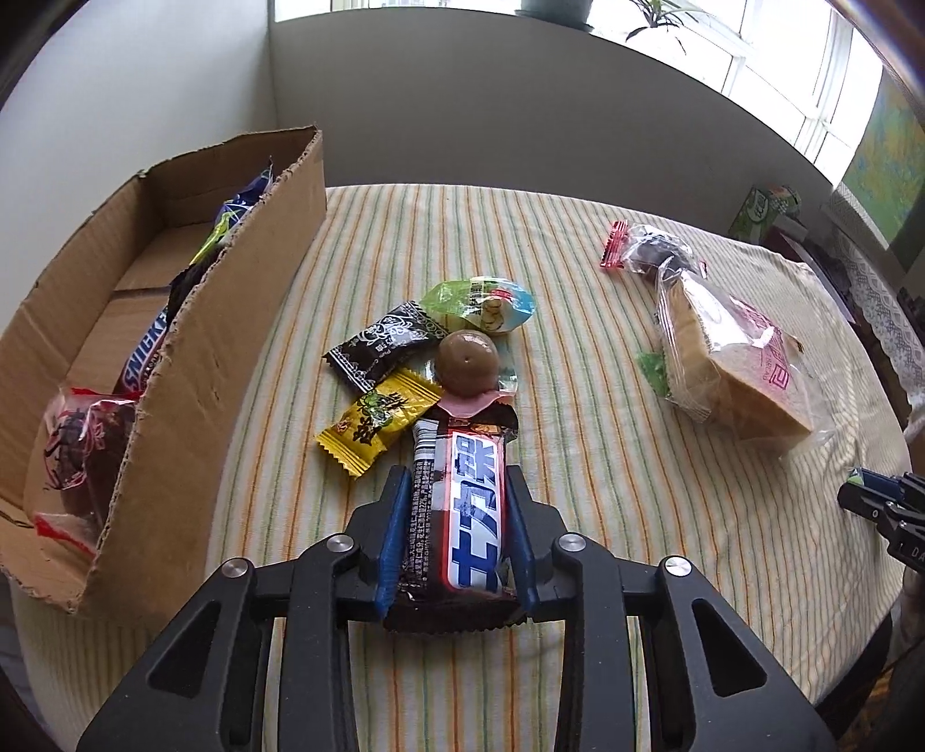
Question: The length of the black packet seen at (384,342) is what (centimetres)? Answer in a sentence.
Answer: At full length, the black packet seen at (384,342) measures close to 4.7 centimetres.

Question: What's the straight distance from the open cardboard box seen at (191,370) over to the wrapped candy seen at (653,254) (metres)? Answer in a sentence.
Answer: The 3D distance between the open cardboard box seen at (191,370) and the wrapped candy seen at (653,254) comes to 0.241 metres.

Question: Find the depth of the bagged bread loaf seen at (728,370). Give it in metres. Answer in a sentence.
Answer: The bagged bread loaf seen at (728,370) sits 0.119 metres from the camera.

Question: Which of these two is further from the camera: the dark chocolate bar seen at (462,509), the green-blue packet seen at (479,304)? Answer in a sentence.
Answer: Out of the dark chocolate bar seen at (462,509) and the green-blue packet seen at (479,304), the one further from the camera is the green-blue packet.

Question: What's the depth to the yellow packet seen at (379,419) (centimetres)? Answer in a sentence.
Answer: Relative to the camera, the yellow packet seen at (379,419) sits at a depth of 12.7 centimetres.

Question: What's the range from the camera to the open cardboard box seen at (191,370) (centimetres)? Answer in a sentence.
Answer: The range from the camera to the open cardboard box seen at (191,370) is 8.3 centimetres.

